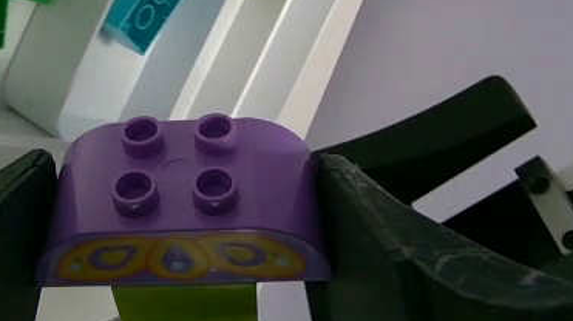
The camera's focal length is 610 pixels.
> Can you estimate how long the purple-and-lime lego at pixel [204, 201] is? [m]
Roughly 0.054 meters at its longest.
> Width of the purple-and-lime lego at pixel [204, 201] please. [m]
Around 0.035 meters, I'd say.
